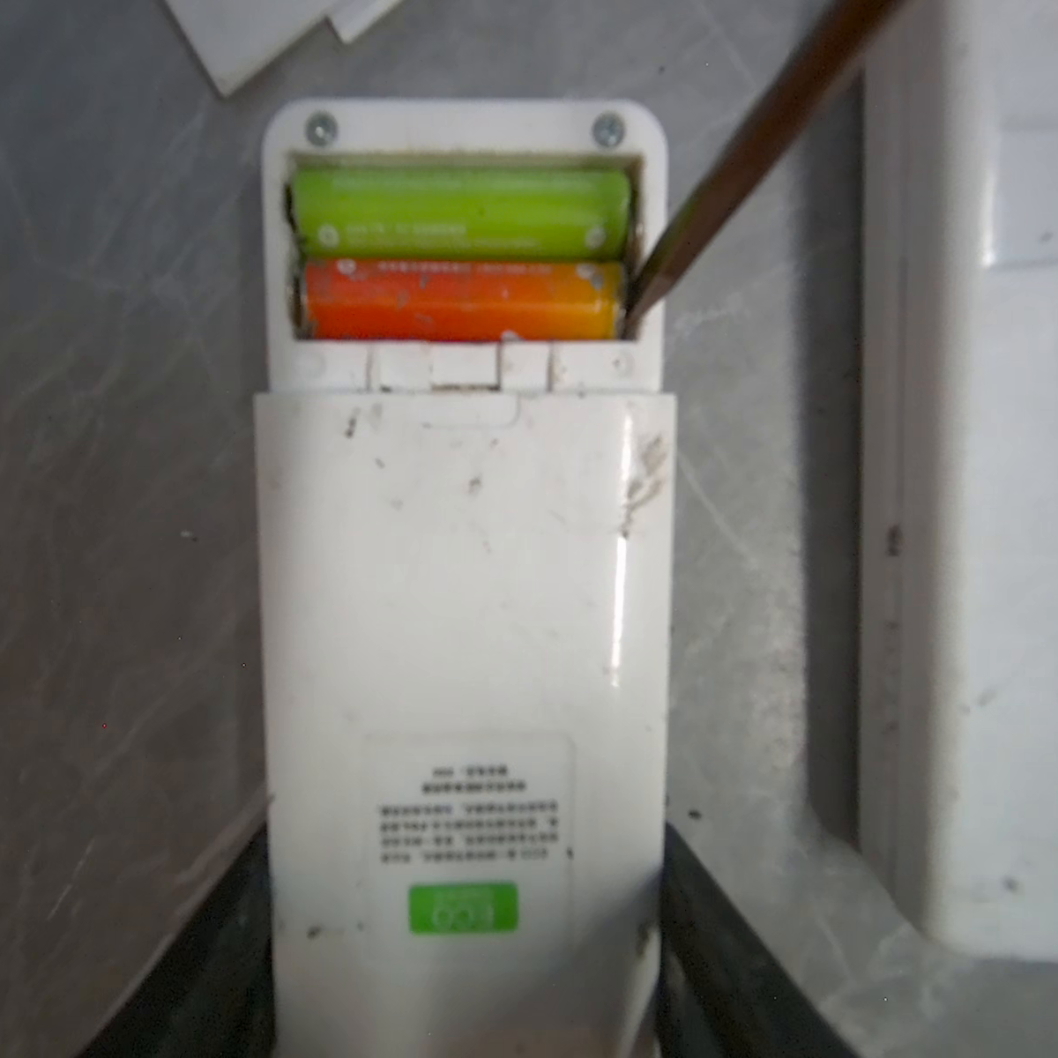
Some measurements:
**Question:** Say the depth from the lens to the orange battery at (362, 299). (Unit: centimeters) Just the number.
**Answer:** 7.5

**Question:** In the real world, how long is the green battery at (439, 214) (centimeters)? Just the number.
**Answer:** 4.3

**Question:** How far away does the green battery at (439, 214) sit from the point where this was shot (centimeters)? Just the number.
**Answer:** 7.5

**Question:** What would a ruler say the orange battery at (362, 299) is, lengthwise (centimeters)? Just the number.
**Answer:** 4.1

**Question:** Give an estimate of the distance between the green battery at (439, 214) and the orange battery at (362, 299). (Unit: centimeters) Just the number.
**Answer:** 1.4

